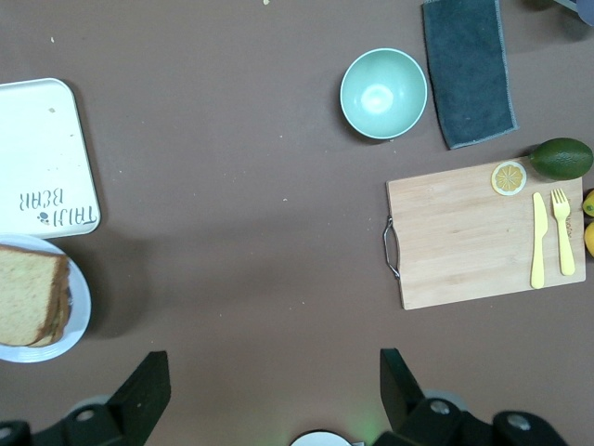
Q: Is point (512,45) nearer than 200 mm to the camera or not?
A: nope
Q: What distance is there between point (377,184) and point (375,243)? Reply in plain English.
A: Around 106 mm.
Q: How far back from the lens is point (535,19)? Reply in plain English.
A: Maybe 576 mm.
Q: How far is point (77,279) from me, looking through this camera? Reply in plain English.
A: Looks like 600 mm.
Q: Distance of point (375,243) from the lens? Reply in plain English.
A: 644 mm or so.
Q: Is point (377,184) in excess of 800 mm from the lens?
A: nope
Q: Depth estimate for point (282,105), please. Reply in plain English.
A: That's 603 mm.
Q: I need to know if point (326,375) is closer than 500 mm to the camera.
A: nope
